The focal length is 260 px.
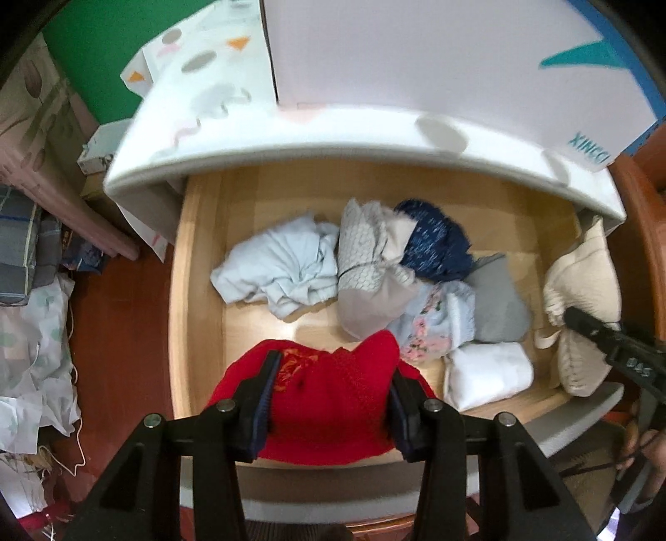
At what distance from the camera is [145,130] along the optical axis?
10.8 centimetres

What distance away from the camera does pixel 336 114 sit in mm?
110

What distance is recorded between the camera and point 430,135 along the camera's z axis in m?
0.110

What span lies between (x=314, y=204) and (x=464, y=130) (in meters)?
0.164

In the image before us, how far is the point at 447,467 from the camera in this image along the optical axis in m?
0.047

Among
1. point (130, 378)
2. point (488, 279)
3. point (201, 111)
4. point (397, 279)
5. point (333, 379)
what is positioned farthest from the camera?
point (130, 378)

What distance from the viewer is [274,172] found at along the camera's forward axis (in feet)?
0.829

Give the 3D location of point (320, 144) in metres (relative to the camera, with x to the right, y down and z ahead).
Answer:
(-0.004, -0.066, 0.106)

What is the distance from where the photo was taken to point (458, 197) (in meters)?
0.255

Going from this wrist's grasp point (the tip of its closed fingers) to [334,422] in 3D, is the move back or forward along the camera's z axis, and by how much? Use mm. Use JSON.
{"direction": "back", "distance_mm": 52}

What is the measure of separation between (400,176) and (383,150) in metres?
0.166

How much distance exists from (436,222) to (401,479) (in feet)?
0.642

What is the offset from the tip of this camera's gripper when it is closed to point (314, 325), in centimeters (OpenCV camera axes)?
(-1.2, -0.1, 9.4)

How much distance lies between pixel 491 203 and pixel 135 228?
1.289 ft

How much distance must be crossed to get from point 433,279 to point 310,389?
0.544 feet

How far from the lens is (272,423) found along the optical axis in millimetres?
80

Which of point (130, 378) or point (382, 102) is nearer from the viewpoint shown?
point (382, 102)

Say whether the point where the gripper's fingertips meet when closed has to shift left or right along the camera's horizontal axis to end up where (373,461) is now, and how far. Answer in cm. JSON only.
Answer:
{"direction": "right", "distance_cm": 3.0}

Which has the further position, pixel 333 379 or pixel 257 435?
pixel 333 379

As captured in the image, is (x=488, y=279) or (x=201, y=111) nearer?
(x=201, y=111)

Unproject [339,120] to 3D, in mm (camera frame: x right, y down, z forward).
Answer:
(6, -84, 110)

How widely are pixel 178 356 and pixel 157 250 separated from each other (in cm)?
17.8

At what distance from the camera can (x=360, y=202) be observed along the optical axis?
0.815ft

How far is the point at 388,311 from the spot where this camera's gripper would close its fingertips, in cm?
6.1

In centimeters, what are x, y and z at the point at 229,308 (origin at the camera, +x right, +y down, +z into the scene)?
(-9.1, 2.1, 22.2)

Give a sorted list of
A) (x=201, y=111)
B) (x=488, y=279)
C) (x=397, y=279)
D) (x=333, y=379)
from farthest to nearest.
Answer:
(x=488, y=279)
(x=397, y=279)
(x=201, y=111)
(x=333, y=379)

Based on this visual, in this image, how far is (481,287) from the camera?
203 millimetres
